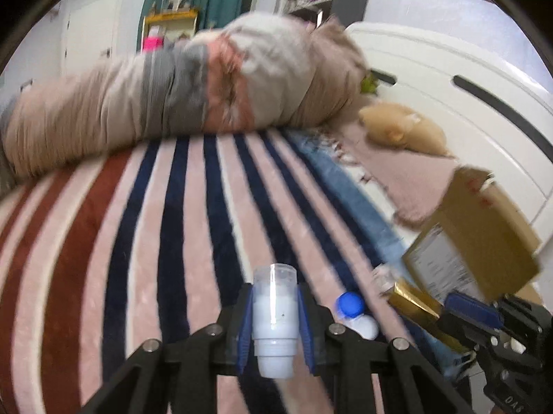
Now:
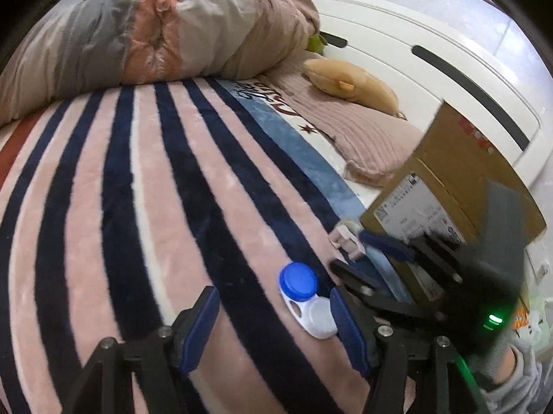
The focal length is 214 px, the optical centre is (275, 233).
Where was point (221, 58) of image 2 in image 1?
[287, 112]
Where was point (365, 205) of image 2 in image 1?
[406, 248]
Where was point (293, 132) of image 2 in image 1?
[352, 185]
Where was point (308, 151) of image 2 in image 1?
[363, 202]
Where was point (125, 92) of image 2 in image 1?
[208, 141]
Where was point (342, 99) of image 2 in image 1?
[394, 147]
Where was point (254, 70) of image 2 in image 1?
[317, 120]
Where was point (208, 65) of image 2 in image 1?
[277, 118]
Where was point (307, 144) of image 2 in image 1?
[362, 196]
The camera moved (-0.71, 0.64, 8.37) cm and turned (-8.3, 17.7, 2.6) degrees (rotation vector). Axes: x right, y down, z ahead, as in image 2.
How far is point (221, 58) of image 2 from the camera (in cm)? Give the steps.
Same point in image 1: (287, 112)
Lens distortion: too large to triangulate
Estimated depth ≈ 34.8 cm
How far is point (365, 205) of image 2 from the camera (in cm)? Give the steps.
Same point in image 1: (406, 248)
Lens distortion: too large to triangulate
Estimated depth ≈ 27.8 cm
